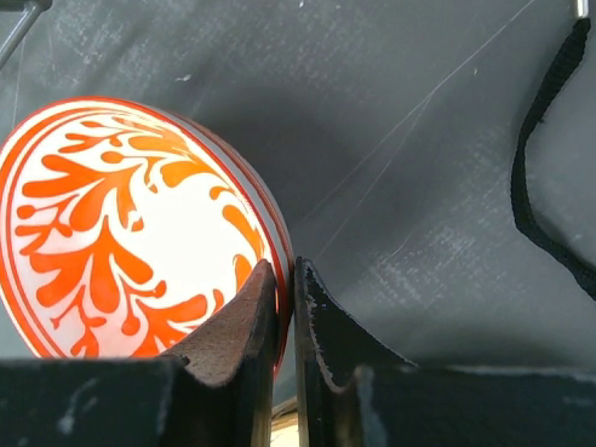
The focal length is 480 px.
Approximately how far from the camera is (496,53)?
15.6 cm

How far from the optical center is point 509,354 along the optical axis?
7.71 inches

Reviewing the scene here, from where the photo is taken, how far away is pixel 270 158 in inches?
7.46

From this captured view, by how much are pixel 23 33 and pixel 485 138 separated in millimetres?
164

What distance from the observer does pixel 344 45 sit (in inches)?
6.56

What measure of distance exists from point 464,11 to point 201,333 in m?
0.13

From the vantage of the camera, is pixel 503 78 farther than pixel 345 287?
No

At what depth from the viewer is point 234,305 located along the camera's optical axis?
0.344ft

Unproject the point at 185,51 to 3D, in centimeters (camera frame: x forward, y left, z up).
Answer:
(18.2, 4.4, 6.7)

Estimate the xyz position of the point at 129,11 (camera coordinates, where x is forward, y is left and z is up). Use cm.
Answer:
(18.1, 6.6, 8.3)

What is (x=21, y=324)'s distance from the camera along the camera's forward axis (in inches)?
6.77

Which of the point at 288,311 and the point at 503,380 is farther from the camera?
the point at 288,311

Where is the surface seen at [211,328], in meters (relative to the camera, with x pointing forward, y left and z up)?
(0.093, 0.017, -0.020)

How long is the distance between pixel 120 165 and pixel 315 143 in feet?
0.24

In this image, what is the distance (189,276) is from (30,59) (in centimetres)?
11.6

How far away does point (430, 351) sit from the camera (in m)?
0.20

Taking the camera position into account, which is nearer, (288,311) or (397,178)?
(288,311)

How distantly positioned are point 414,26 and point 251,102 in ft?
0.22

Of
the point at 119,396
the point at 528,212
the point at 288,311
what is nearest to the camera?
the point at 119,396

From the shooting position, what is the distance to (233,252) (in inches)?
7.16

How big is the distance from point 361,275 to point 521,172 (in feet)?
0.24

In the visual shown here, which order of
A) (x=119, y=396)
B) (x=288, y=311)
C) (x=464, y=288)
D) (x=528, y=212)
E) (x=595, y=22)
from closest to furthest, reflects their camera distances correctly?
(x=119, y=396)
(x=288, y=311)
(x=595, y=22)
(x=528, y=212)
(x=464, y=288)

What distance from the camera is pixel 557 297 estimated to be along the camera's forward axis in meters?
0.18
